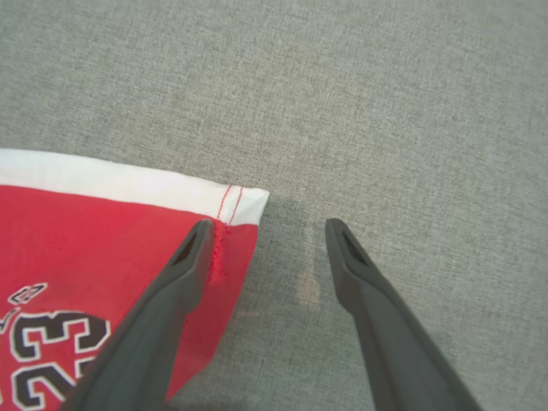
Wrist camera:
* **which nearer the garment seen at (35,240) vs the point at (493,277):** the garment seen at (35,240)
* **d(the garment seen at (35,240), the point at (247,75)):** 4.7 inches
* **the point at (114,290) vs the point at (247,75) closest:** the point at (114,290)
* **the point at (197,128) depth from viewpoint:** 5.0 inches
